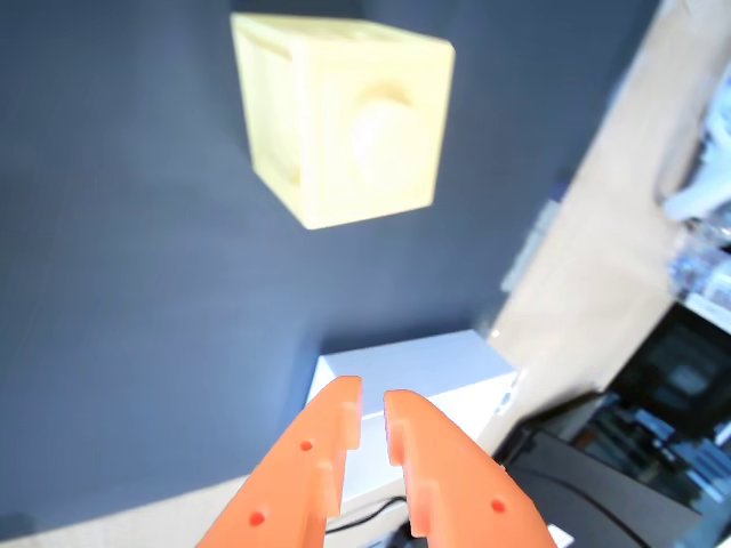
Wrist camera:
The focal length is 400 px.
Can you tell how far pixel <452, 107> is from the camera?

17.0 cm

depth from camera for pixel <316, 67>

8.6 cm

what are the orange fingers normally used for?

Gripping and picking up objects.

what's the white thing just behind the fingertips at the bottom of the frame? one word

Box.

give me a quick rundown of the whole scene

Two orange gripper fingers point into the frame from the bottom, over a dark surface. A pale yellow cube-like object with a round bump on one face sits near the top, and an open white box is near the bottom. On the right there's a light wood-toned surface with blurry clutter and some dark equipment.

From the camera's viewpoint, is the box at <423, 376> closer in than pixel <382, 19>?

no

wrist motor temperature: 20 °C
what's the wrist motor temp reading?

The wrist motor temperature reads 20 °C.

